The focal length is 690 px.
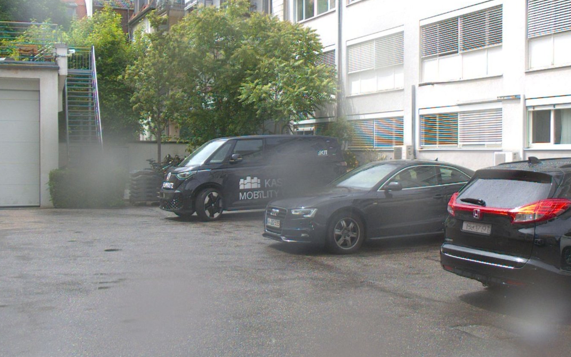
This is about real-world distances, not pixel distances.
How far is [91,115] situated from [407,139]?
12.1m

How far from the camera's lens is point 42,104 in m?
20.2

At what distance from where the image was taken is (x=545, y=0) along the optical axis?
19892mm

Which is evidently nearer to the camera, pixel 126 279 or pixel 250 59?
pixel 126 279

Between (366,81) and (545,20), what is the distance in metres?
9.82

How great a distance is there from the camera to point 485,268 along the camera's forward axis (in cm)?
689

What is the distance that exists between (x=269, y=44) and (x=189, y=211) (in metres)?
14.5

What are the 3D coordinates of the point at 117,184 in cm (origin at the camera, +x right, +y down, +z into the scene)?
(-467, 15, 1919)

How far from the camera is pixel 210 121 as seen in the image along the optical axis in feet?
94.5

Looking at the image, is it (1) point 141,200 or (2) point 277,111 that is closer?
(1) point 141,200

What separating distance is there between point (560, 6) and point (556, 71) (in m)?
1.75

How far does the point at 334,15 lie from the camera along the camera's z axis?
30816 millimetres

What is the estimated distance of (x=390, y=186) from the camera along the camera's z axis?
11.0 meters

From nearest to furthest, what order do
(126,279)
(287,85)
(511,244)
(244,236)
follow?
(511,244), (126,279), (244,236), (287,85)

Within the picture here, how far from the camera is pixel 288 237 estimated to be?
35.4ft

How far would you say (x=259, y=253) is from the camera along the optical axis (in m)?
10.7

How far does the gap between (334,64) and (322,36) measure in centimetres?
173

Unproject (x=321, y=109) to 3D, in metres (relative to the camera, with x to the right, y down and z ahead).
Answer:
(1.68, -3.03, 32.04)

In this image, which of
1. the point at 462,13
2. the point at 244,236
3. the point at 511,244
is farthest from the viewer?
the point at 462,13

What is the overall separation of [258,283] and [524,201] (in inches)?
127

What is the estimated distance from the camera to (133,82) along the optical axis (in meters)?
28.3

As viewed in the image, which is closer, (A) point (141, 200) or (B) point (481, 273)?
(B) point (481, 273)

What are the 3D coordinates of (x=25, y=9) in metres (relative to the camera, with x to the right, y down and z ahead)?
(-18.48, -11.43, 48.71)
